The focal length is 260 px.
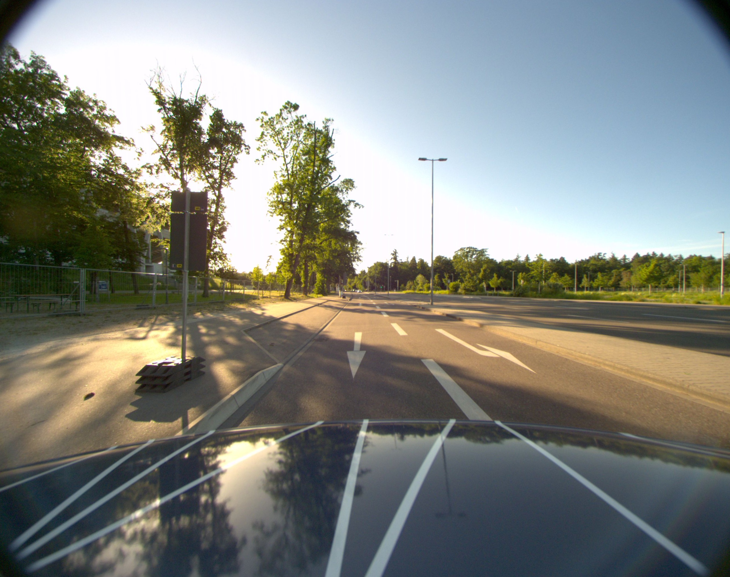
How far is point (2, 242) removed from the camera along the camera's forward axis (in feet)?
65.5

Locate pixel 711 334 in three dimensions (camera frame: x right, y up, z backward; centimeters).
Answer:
(1077, -134, -799)

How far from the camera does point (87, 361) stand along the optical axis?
17.5 feet

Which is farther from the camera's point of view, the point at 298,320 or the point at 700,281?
the point at 700,281

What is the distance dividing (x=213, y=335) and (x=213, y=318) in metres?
4.47

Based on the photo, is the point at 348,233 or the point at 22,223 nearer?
the point at 22,223

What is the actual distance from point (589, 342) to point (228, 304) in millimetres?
21770

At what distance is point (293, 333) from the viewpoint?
9845 mm

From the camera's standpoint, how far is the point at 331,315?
53.0 feet

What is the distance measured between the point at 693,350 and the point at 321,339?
9870mm

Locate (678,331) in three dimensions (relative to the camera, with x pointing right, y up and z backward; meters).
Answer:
(10.35, -1.34, -8.51)

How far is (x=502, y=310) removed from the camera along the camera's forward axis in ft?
55.1

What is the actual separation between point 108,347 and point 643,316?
2093 centimetres

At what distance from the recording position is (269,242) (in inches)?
1126

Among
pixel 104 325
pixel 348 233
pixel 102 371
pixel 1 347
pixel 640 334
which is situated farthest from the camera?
pixel 348 233

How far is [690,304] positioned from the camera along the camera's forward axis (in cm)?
1840

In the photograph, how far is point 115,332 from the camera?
27.2ft

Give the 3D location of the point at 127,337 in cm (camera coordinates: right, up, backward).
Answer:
(-714, -138, -766)

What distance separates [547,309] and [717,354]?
38.2 ft

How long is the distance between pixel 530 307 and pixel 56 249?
1459 inches

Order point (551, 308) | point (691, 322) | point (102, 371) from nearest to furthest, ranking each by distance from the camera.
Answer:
point (102, 371)
point (691, 322)
point (551, 308)

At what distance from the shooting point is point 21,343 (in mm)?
6438

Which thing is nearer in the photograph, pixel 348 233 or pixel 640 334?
pixel 640 334
